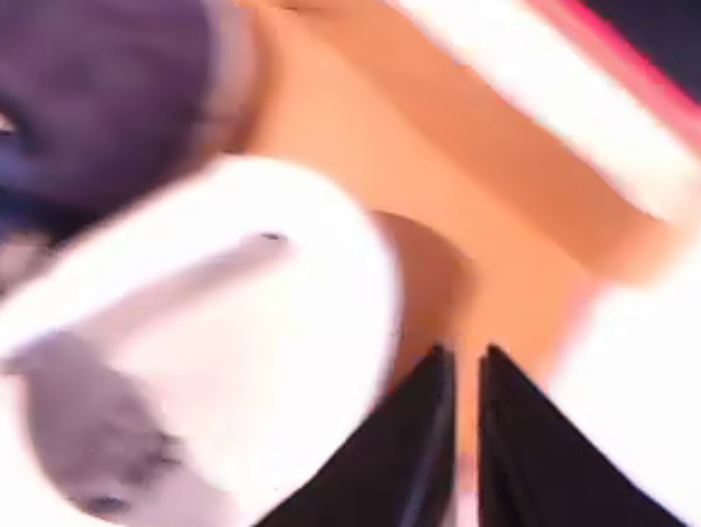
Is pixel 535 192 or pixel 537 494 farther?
pixel 535 192

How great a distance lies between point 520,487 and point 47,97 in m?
0.204

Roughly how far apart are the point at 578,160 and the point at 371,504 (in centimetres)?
17.8

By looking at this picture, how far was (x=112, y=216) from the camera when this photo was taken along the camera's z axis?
0.270 m

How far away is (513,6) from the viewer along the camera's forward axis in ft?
0.788

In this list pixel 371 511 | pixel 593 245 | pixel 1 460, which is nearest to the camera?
pixel 371 511

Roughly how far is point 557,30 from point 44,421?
139 millimetres

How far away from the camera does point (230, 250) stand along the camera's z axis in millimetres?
251

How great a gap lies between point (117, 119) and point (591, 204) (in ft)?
0.397

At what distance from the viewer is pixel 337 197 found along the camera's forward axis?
0.239 metres

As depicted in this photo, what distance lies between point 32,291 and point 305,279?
0.198 feet

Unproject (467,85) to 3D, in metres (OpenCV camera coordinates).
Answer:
(0.030, -0.046, 0.280)

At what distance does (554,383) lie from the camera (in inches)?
12.98

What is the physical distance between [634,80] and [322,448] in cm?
10.2

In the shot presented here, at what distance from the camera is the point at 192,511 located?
263mm

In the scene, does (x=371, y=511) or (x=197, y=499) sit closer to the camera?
(x=371, y=511)

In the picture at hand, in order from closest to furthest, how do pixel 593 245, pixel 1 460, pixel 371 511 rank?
pixel 371 511 < pixel 1 460 < pixel 593 245

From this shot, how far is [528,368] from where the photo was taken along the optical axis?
0.326m

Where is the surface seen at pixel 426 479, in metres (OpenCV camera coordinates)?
(0.007, 0.019, 0.100)

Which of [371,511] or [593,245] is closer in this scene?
[371,511]

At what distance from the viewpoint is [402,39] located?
29.0 cm

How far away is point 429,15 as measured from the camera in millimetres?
268

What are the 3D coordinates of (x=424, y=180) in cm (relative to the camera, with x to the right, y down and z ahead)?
(2.3, -2.6, 33.7)
